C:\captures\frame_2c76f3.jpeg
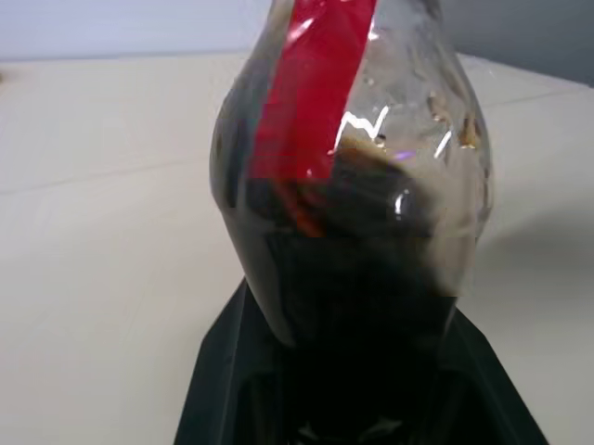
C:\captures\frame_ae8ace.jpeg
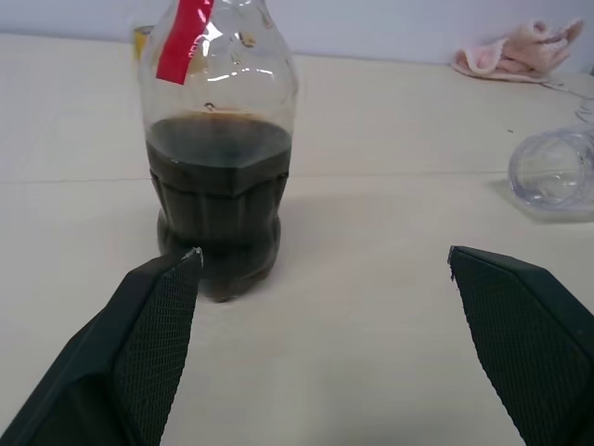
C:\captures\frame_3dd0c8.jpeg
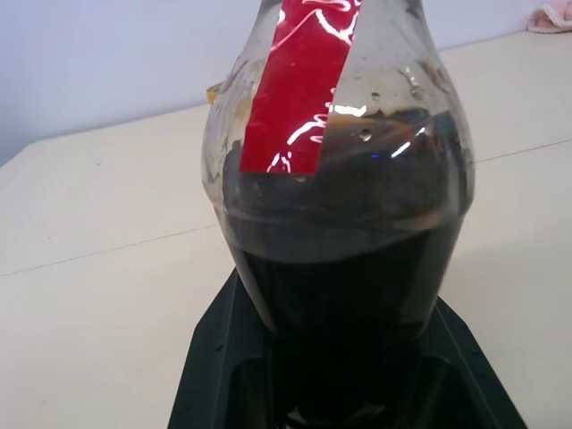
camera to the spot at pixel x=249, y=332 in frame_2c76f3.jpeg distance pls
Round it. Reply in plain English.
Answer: The estimated depth of the spot at pixel x=249, y=332 in frame_2c76f3.jpeg from the camera is 6 centimetres.
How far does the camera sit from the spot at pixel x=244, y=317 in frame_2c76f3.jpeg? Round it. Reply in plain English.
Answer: The estimated depth of the spot at pixel x=244, y=317 in frame_2c76f3.jpeg from the camera is 7 centimetres.
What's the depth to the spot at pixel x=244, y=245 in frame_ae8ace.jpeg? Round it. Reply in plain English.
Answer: The distance between the lens and the spot at pixel x=244, y=245 in frame_ae8ace.jpeg is 17 centimetres.
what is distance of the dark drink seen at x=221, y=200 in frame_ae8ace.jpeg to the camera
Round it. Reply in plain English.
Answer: The dark drink seen at x=221, y=200 in frame_ae8ace.jpeg has a depth from the camera of 15 centimetres.
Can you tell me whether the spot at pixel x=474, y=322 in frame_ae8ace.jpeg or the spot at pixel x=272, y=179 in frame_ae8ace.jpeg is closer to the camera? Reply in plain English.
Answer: Comparing the spot at pixel x=474, y=322 in frame_ae8ace.jpeg and the spot at pixel x=272, y=179 in frame_ae8ace.jpeg, the smaller distance from the camera belongs to the spot at pixel x=474, y=322 in frame_ae8ace.jpeg.
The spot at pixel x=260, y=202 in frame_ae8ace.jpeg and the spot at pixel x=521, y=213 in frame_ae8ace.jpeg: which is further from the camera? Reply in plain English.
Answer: Comparing the spot at pixel x=260, y=202 in frame_ae8ace.jpeg with the spot at pixel x=521, y=213 in frame_ae8ace.jpeg, the object at greater depth is the spot at pixel x=521, y=213 in frame_ae8ace.jpeg.
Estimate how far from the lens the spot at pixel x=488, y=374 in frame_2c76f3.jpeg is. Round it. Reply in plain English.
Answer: By my estimate, the spot at pixel x=488, y=374 in frame_2c76f3.jpeg is 6 centimetres from the camera.
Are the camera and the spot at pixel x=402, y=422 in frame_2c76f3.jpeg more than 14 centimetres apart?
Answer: no
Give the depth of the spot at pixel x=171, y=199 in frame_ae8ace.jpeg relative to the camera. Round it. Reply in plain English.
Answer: The camera sees the spot at pixel x=171, y=199 in frame_ae8ace.jpeg at a depth of 15 centimetres.
